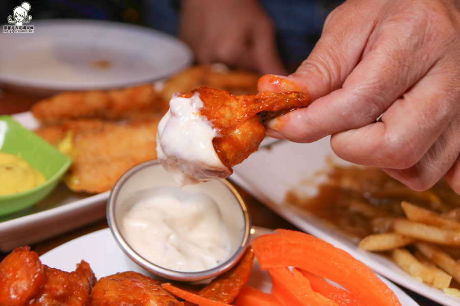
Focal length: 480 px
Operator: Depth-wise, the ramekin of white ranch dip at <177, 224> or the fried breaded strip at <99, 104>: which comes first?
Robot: ramekin of white ranch dip
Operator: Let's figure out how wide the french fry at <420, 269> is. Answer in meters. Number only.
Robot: 0.008
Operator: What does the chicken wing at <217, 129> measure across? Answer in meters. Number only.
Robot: 0.035
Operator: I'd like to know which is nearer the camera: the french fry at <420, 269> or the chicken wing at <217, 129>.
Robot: chicken wing
